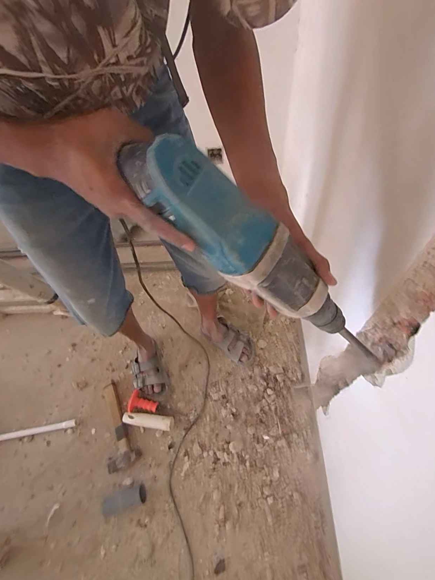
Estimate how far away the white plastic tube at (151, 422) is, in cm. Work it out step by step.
Edge pixels: (122, 416), (173, 424)
Real span across the line of sight: about 17.9 cm
Span in pixels = sqrt((173 - 122)^2 + (424 - 416)^2) = 52 px
Focal length: about 270 px
Depth = focal length * real span / span in pixels = 270 * 17.9 / 52 = 92.9 cm
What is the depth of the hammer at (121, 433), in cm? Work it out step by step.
Edge pixels: (113, 381), (117, 471)
Real span across the line of sight: about 31.7 cm
Span in pixels = sqrt((117 - 113)^2 + (471 - 381)^2) = 90 px
Depth = focal length * real span / span in pixels = 270 * 31.7 / 90 = 95.1 cm
